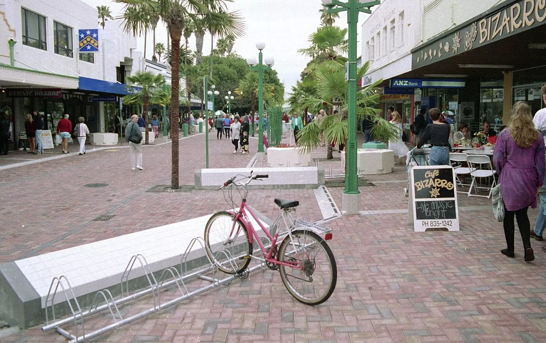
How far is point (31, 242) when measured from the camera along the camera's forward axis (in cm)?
704

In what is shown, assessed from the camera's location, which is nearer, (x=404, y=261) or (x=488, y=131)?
(x=404, y=261)

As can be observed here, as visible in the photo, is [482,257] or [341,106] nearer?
[482,257]

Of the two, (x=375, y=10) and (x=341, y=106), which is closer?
(x=341, y=106)

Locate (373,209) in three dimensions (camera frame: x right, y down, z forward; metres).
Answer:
(1.82, 0.68, 9.09)

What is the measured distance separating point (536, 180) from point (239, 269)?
3516 millimetres

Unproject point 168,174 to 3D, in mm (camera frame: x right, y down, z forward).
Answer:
(-3073, 86, 14828)

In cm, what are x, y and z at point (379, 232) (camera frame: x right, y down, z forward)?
(157, 89, 736)

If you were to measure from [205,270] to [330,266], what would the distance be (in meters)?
1.63

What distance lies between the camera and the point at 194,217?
341 inches

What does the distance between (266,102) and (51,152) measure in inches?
1411

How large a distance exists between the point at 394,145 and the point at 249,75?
3231cm

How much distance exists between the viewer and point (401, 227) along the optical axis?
25.0 ft

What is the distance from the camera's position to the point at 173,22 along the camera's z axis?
11.2 m

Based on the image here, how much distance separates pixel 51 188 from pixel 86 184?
84 cm

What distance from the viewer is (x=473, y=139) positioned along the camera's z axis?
12500 mm

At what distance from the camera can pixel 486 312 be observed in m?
4.41

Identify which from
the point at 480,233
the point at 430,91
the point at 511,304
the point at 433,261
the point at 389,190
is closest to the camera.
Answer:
the point at 511,304

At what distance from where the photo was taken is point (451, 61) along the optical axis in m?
12.7

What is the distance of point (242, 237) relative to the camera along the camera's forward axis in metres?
5.58

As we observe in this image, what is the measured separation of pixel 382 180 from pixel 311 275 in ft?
28.4

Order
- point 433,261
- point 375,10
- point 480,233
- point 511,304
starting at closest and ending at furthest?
point 511,304, point 433,261, point 480,233, point 375,10

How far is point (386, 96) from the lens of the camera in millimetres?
31359
